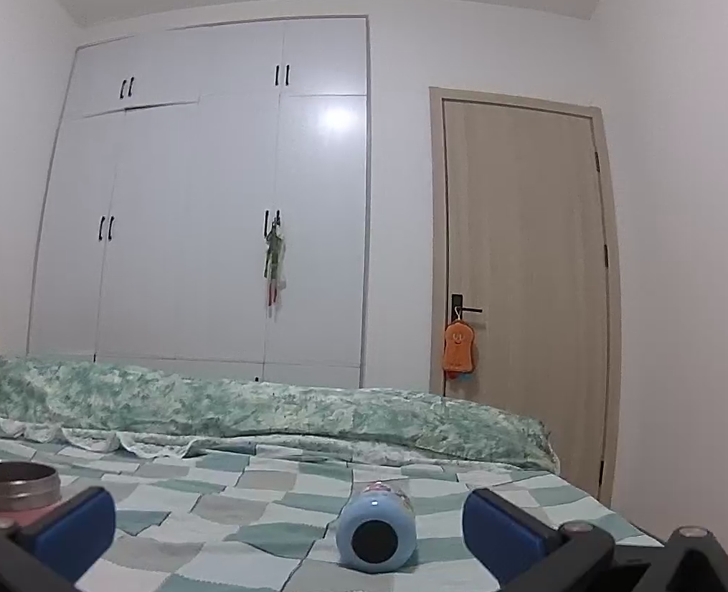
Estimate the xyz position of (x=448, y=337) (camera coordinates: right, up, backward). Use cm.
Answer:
(37.2, -17.6, -231.8)

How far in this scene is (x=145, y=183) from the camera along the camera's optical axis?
253.2cm

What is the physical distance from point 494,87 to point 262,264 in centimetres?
150.9

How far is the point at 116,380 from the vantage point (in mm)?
1332

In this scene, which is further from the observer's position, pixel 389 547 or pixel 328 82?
pixel 328 82

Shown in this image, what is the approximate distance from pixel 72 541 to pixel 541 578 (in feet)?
0.309

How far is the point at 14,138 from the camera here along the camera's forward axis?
2.242m

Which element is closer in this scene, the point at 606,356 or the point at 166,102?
the point at 606,356

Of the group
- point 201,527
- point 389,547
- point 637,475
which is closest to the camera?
point 389,547

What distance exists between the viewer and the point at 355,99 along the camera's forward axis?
258.4 centimetres

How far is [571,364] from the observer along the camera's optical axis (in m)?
2.336

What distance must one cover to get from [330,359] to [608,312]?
1348mm

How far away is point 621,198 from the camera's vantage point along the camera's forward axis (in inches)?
96.67

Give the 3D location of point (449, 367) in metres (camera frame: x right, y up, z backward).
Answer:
(0.374, -0.302, -2.291)

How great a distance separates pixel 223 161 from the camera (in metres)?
2.536

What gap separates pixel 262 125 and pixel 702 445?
7.926 feet

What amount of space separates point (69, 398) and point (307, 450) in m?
0.680

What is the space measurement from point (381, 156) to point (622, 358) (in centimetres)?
149.3

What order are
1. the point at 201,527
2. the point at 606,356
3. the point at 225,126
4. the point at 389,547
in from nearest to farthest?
the point at 389,547
the point at 201,527
the point at 606,356
the point at 225,126

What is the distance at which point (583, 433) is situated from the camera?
7.461 ft

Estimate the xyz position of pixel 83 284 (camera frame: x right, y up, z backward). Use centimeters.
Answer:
(-141.2, 9.0, -244.9)

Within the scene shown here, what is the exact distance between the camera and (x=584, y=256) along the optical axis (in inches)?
95.54

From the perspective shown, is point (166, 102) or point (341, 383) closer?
point (341, 383)
